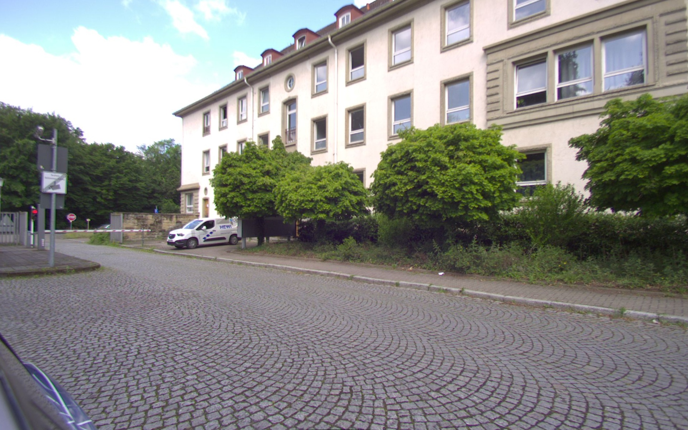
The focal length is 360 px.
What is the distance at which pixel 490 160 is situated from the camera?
9.86 meters

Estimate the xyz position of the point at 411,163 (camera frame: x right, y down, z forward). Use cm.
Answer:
(215, -145, 1062)

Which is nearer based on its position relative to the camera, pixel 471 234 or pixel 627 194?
pixel 627 194

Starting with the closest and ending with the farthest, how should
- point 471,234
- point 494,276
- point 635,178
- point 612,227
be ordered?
point 635,178, point 494,276, point 612,227, point 471,234

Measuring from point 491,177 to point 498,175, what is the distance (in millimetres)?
230

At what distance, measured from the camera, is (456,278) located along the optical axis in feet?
32.3

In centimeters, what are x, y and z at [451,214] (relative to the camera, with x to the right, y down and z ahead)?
(315, 1, 997)

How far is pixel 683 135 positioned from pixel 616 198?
6.79 ft

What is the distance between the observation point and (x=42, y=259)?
43.1ft

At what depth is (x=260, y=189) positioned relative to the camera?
652 inches

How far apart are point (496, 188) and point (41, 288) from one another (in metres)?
11.1

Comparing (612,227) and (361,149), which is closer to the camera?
(612,227)

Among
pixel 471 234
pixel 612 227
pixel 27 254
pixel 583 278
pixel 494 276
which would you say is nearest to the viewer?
pixel 583 278

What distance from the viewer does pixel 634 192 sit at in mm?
7585

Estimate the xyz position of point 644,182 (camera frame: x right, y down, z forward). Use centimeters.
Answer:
(621, -61, 726)

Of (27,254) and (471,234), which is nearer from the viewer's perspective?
(471,234)

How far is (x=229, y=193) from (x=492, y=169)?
11789 millimetres

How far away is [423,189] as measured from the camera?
426 inches

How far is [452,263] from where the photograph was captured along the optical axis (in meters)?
10.2

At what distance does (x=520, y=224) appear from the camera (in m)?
12.7

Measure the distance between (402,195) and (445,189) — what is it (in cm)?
134

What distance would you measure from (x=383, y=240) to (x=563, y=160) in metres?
7.16

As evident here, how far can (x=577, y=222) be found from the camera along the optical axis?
9794 millimetres
